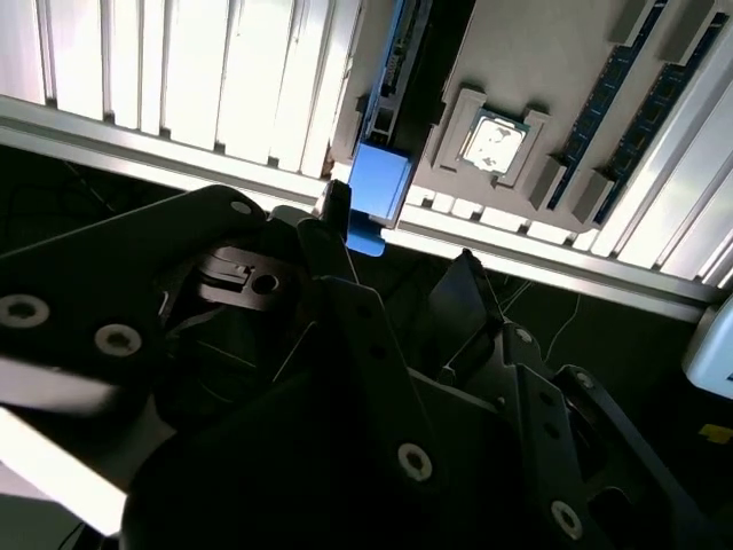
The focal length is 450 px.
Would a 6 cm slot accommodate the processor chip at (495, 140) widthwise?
Yes.
